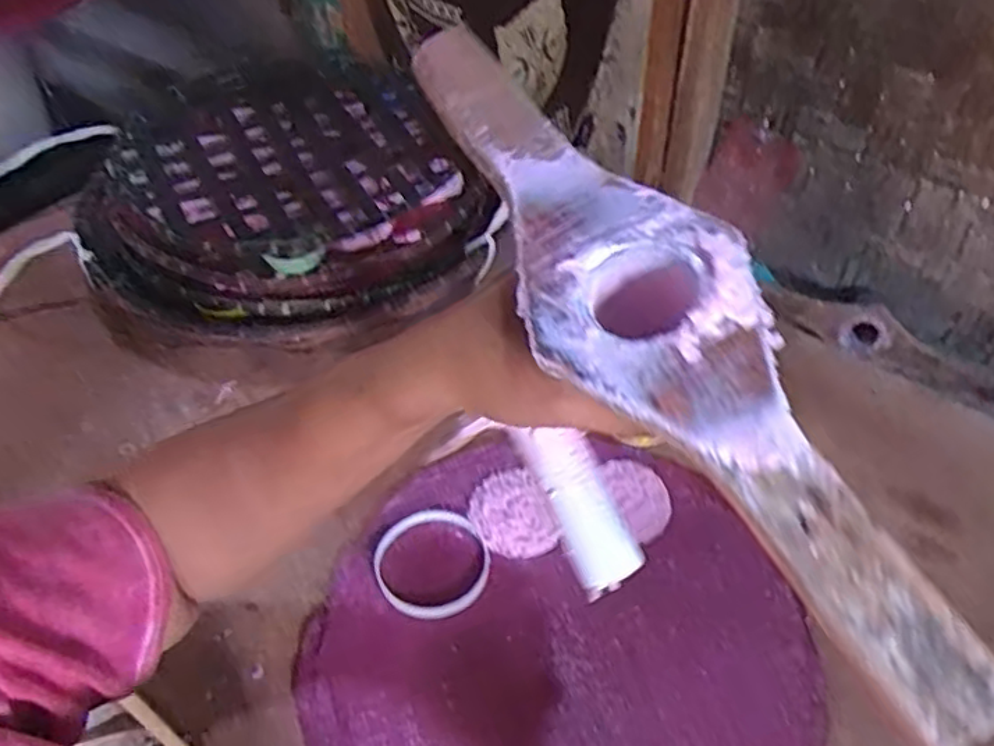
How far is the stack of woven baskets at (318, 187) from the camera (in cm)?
82.4
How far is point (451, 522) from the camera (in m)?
0.625
